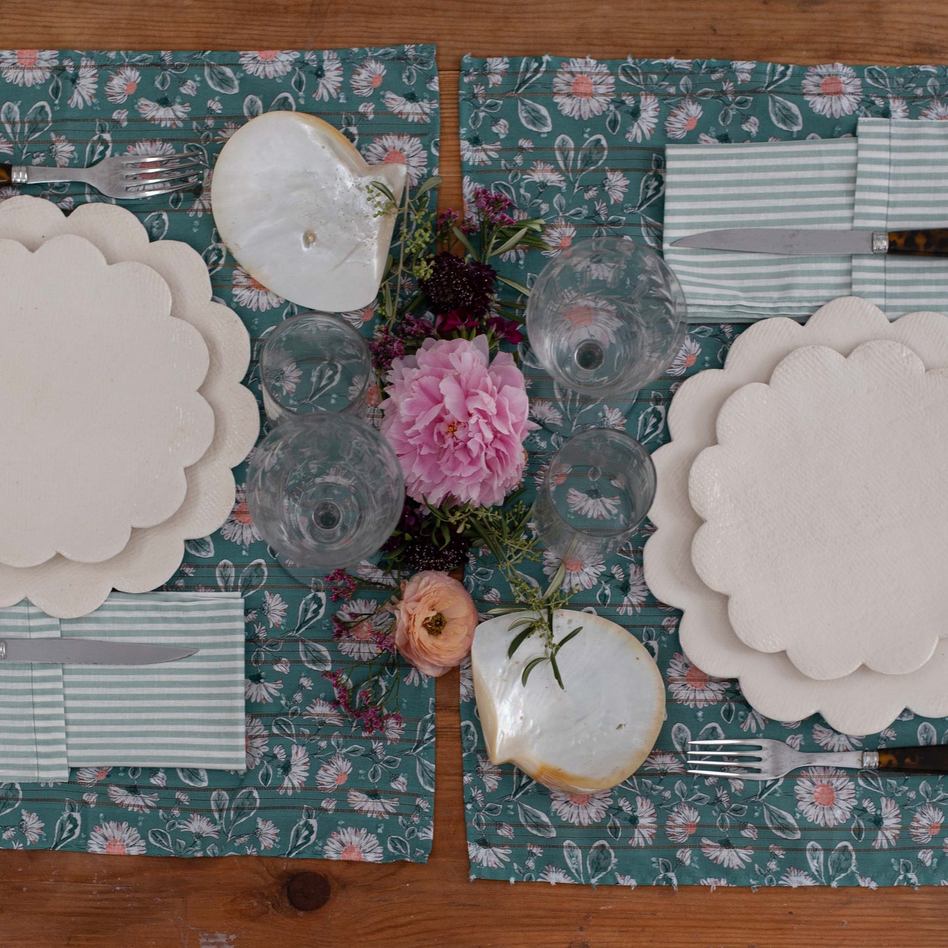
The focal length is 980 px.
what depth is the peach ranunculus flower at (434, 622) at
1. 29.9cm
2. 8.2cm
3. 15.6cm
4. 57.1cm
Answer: 4
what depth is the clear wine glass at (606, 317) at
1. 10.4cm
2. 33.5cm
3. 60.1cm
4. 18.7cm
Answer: 3
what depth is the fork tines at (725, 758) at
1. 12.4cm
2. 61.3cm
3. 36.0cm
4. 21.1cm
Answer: 2
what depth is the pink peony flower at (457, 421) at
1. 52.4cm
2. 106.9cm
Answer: 1
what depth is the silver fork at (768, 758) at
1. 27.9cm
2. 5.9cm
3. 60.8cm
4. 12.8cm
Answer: 3
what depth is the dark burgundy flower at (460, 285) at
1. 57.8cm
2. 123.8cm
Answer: 1
